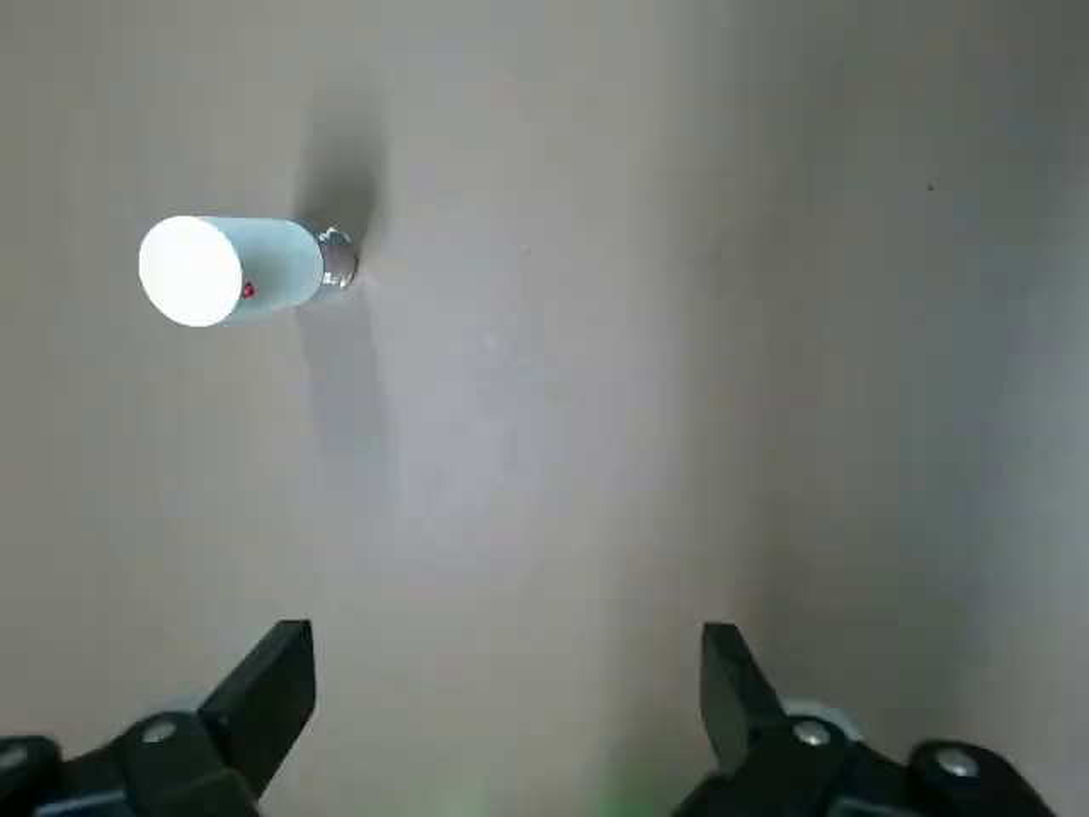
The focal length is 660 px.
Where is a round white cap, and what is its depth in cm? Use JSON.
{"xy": [191, 268], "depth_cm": 35.1}
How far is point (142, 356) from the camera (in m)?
0.553
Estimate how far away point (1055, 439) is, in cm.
52.2
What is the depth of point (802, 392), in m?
0.525
